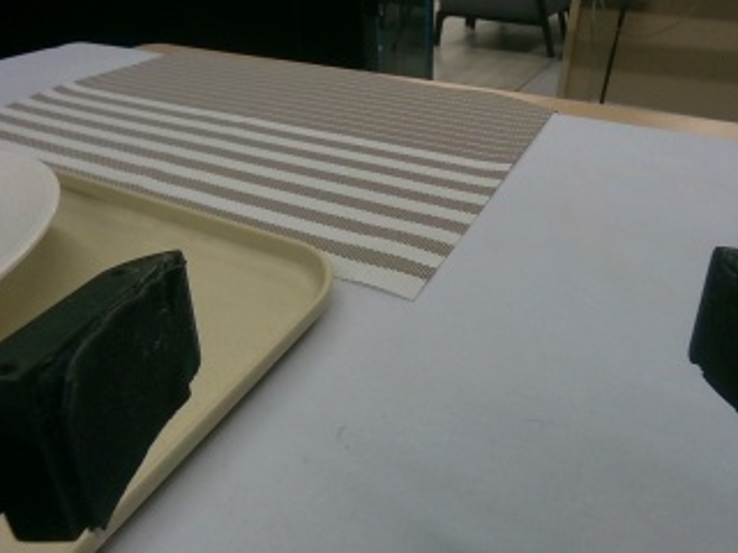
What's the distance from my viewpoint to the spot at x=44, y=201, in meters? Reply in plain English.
0.246 m from the camera.
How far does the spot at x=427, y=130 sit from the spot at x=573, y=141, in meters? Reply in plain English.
Estimated: 0.109 m.
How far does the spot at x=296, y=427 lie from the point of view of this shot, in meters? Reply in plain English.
Close to 0.179 m.
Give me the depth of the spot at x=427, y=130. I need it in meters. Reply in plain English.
Maybe 0.386 m.
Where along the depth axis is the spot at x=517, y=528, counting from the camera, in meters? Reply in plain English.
Roughly 0.144 m.
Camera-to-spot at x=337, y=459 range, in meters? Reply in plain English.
It's roughly 0.168 m from the lens.
